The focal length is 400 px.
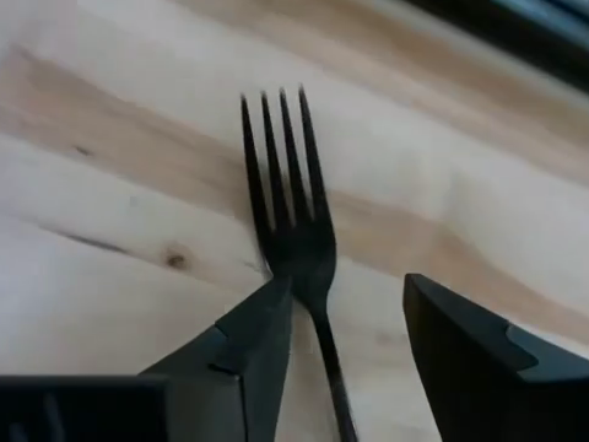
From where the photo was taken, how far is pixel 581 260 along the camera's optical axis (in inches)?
5.88

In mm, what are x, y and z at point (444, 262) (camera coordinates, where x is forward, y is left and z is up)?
(137, -53, -15)

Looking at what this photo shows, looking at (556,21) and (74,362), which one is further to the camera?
(556,21)

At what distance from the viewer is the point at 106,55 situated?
0.123m

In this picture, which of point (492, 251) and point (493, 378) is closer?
point (493, 378)

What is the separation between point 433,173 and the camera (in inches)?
5.53

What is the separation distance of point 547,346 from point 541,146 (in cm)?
11.6

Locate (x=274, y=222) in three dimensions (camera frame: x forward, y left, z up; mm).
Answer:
(127, 6, -1)

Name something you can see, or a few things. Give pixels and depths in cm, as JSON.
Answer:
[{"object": "black fork", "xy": [287, 233], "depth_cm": 12.7}]

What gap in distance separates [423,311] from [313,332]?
4.6 cm

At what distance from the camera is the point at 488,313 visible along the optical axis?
77 mm

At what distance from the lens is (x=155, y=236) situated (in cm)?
11.9

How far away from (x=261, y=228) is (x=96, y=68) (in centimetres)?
6.9

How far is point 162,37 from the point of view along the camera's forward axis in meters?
0.127

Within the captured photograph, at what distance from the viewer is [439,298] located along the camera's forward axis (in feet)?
0.281

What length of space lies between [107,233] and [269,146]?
55 mm

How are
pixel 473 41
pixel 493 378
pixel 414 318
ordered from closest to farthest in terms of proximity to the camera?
pixel 493 378
pixel 414 318
pixel 473 41

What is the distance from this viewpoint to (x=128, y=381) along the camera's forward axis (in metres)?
0.035
